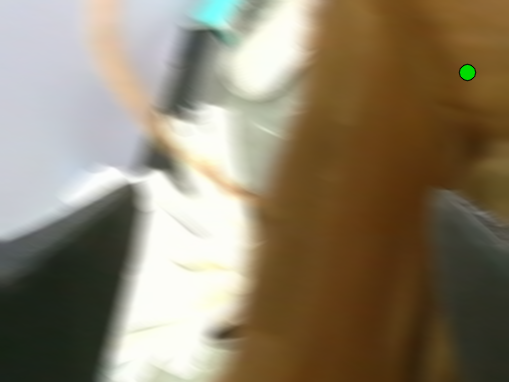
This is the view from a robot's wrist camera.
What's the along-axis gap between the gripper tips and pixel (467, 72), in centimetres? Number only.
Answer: 20.4
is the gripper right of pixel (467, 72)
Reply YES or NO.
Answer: NO
